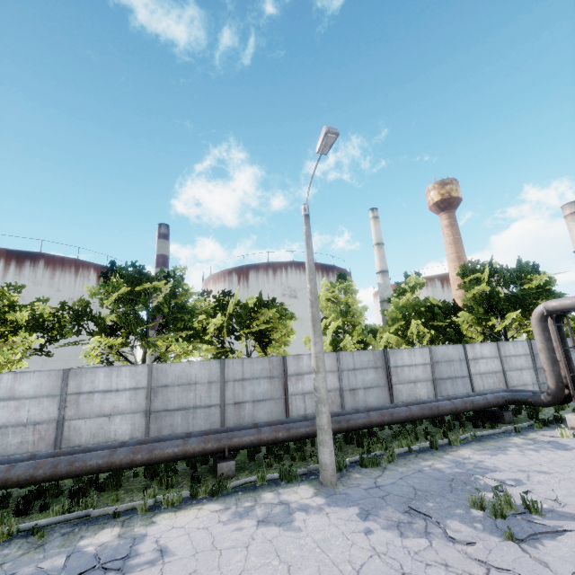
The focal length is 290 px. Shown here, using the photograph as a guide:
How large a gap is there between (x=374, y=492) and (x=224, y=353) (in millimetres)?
11258

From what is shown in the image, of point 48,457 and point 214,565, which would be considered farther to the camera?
point 48,457

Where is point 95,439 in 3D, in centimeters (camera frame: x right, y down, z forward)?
(-715, 568, 1072)

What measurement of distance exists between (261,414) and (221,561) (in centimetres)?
736

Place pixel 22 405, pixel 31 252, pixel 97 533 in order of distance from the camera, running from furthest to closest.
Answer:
pixel 31 252
pixel 22 405
pixel 97 533

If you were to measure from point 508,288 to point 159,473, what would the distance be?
81.0ft

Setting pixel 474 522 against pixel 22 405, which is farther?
pixel 22 405

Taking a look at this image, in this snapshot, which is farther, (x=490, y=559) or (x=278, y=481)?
(x=278, y=481)

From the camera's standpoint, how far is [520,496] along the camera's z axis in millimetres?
6445

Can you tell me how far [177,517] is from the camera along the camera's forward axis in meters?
7.05

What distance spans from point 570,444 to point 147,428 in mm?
15659

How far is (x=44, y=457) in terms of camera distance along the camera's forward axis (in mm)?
8609

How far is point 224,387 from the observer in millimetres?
12445

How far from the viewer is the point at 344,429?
10.8 meters

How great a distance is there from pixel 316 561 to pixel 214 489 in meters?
3.86

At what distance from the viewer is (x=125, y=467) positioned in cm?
841

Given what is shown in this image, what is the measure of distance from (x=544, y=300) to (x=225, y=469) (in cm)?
2409

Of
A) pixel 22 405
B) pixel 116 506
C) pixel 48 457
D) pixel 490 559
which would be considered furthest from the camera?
pixel 22 405

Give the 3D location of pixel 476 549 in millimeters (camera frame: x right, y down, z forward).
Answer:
(3436, 4758, 5223)

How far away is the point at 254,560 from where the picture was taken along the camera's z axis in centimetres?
540

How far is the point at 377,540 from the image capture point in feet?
18.8

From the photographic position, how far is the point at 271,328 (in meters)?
18.3

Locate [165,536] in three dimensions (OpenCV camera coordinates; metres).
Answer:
(-2.67, 5.47, 6.31)
